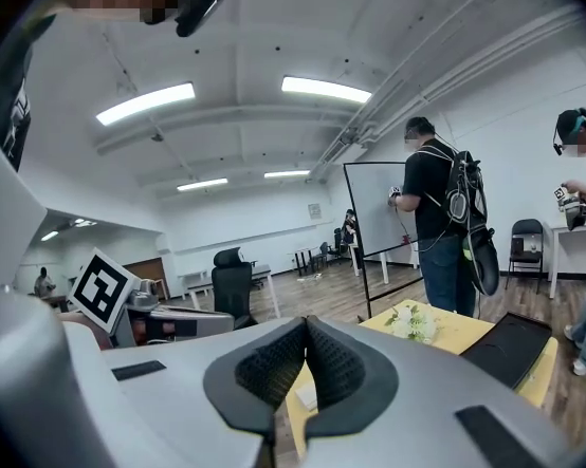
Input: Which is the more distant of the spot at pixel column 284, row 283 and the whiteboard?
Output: spot at pixel column 284, row 283
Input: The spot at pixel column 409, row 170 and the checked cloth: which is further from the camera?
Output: Not in view.
